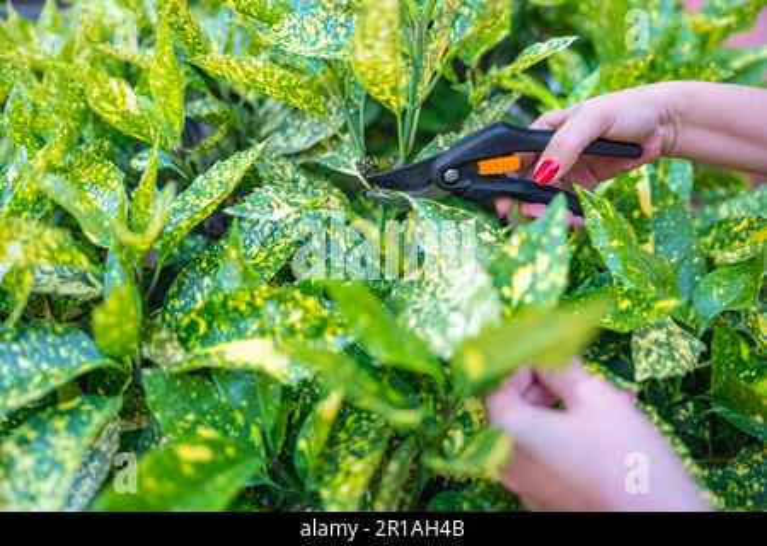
How wide must the gripper open to fit around the garden scissors?
(A) 4.2 inches
(B) 2.1 inches
(C) 1.0 inches
(D) 8.4 inches
B
quick check: the green leaf located at (254, 331) or the black handle located at (520, 144) closer to cam?
(A) the black handle
(B) the green leaf
B
The garden scissors and the variegated leaf located at (184, 478): which of them is farther from the lens?
(A) the variegated leaf
(B) the garden scissors
B
What would you say the width of the green leaf located at (254, 331) is?
(A) 2.0 inches
(B) 3.9 inches
A
